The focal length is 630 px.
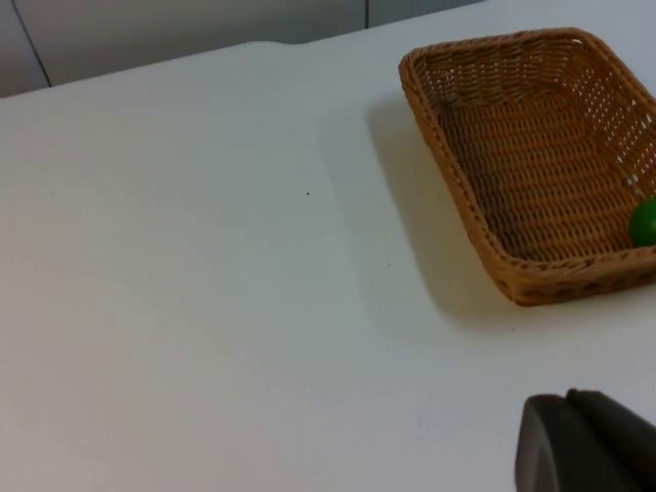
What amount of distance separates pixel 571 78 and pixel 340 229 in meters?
0.288

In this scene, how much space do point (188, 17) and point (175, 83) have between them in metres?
0.098

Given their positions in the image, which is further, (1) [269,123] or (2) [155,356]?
(1) [269,123]

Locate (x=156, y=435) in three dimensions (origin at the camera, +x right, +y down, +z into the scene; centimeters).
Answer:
(-11.9, 12.0, 42.9)

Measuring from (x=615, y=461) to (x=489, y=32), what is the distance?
0.728 m

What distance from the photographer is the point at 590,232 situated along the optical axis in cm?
52.2

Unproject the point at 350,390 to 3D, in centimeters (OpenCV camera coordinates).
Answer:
(1.3, 9.4, 44.5)

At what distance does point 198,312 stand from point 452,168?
9.19 inches

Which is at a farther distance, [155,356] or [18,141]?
[18,141]

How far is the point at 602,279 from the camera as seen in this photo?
1.527ft

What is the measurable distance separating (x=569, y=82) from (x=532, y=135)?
0.255 ft

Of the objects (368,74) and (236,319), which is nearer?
(236,319)

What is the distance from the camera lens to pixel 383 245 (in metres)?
0.535

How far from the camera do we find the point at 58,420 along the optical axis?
1.439ft

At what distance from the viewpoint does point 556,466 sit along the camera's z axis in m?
0.108

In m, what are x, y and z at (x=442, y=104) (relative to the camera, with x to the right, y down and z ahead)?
(0.112, -0.155, 0.637)

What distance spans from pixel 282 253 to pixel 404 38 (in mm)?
361

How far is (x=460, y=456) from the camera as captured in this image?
0.410 metres

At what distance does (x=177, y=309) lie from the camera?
499 millimetres

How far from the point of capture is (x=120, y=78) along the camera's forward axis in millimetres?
723

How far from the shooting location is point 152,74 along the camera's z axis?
72.6cm
